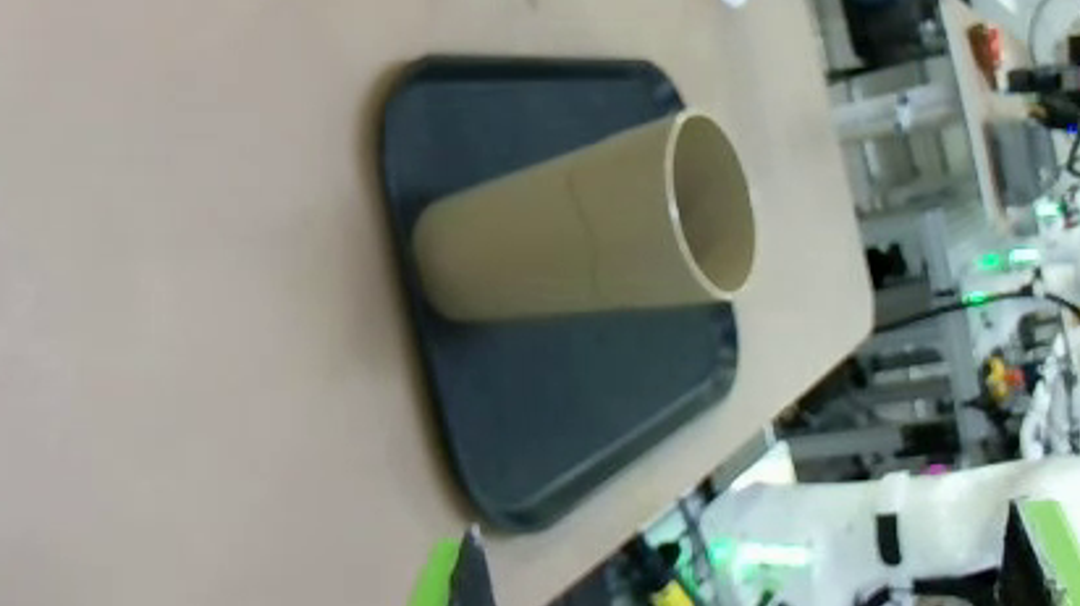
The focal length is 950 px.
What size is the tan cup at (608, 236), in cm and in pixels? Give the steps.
Physical size ≈ 16.6 cm
Opposite edges: (428, 293), (748, 193)
Size in pixels = √((748 − 428)² + (293 − 193)²) = 335 px
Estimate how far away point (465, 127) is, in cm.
52.7
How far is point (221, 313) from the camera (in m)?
0.36
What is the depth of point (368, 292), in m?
0.44
